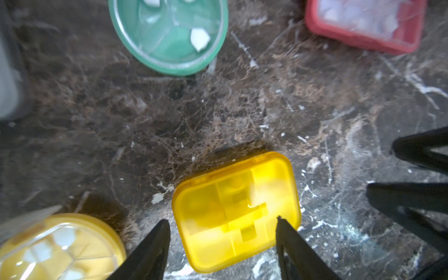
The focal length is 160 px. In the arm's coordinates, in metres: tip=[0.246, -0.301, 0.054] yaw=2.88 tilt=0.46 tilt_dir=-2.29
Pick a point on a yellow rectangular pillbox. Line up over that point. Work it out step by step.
Yellow rectangular pillbox: at (236, 210)
Where the gripper would land: (215, 209)
Error right in the image ~ 0.016 m
Error up in the image ~ -0.002 m
Image right, in the arm's axes = (cos(yaw), sin(yaw)) = (cos(2.88), sin(2.88)) = (-0.966, 0.259)
Image up, in the arm's axes = (-sin(yaw), cos(yaw)) = (-0.259, -0.966)
Move = error right * image right + error up * image up = 0.016 * (-0.966, 0.259) + (-0.002) * (-0.259, -0.966) = (-0.015, 0.006) m
New position = tip + move = (0.246, -0.301) + (-0.015, 0.006) = (0.231, -0.295) m
Length of the move = sqrt((-0.015)**2 + 0.006**2) = 0.016 m
Lined up before moving (within 0.02 m)? 0.016 < 0.02, so yes
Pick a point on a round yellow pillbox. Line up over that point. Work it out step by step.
Round yellow pillbox: at (61, 248)
Where the gripper would land: (215, 209)
Error right in the image ~ -0.109 m
Error up in the image ~ -0.022 m
Image right, in the arm's axes = (cos(yaw), sin(yaw)) = (cos(2.88), sin(2.88)) = (-0.966, 0.259)
Image up, in the arm's axes = (-sin(yaw), cos(yaw)) = (-0.259, -0.966)
Move = error right * image right + error up * image up = -0.109 * (-0.966, 0.259) + (-0.022) * (-0.259, -0.966) = (0.111, -0.007) m
New position = tip + move = (0.246, -0.301) + (0.111, -0.007) = (0.357, -0.308) m
Length of the move = sqrt(0.111**2 + (-0.007)**2) = 0.111 m
Lined up before moving (within 0.02 m)? 0.111 >= 0.02, so no
